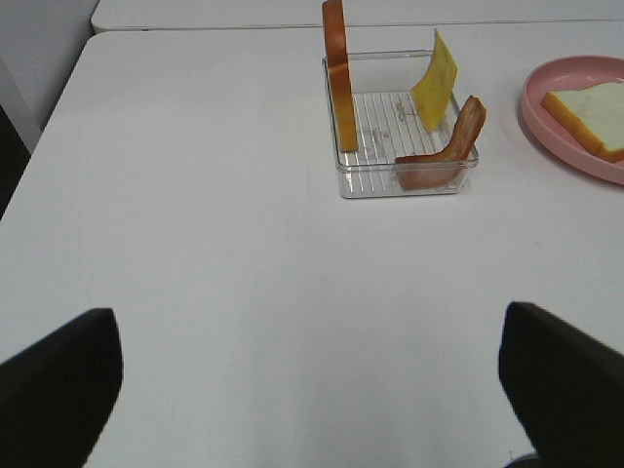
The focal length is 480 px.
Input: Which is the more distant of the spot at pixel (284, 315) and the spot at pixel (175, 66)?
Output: the spot at pixel (175, 66)
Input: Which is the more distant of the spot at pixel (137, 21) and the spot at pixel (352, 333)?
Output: the spot at pixel (137, 21)
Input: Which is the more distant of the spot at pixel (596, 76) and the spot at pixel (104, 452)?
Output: the spot at pixel (596, 76)
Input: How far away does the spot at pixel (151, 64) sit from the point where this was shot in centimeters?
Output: about 63.7 cm
